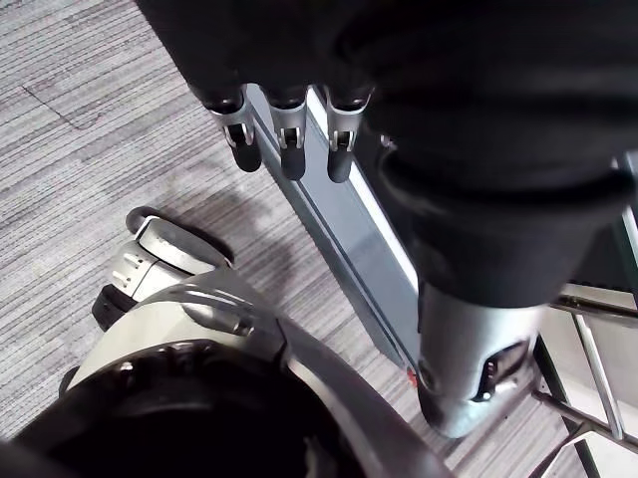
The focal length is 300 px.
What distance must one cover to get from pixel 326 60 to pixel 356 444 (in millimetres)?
123

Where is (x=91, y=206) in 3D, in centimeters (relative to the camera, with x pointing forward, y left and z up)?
(50.9, 39.5, 7.1)

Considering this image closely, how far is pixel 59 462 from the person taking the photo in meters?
0.102

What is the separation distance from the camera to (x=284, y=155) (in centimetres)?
17.9

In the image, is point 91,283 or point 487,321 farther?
point 91,283

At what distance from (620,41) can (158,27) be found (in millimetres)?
95

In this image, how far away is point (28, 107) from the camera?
0.470 meters

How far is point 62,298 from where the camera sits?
1.656 ft

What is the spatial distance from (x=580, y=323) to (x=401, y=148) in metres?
0.756

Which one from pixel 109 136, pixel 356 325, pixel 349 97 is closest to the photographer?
pixel 349 97

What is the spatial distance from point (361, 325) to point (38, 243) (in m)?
0.614

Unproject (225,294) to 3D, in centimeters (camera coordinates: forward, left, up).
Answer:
(19.0, 6.4, -2.8)

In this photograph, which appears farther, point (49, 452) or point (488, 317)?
point (49, 452)

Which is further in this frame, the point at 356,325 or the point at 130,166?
the point at 356,325

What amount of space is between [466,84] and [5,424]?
0.768 m

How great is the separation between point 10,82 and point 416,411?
1.028 meters

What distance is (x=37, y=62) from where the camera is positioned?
0.470m

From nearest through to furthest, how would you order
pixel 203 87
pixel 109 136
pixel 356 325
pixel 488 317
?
pixel 488 317
pixel 203 87
pixel 109 136
pixel 356 325

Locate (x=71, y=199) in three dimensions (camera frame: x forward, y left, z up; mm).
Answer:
(498, 420, 81)

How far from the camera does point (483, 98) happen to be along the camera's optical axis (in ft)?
0.160

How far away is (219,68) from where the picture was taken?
9.0cm

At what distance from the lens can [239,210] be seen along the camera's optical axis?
594mm

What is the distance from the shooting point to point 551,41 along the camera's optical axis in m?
0.042
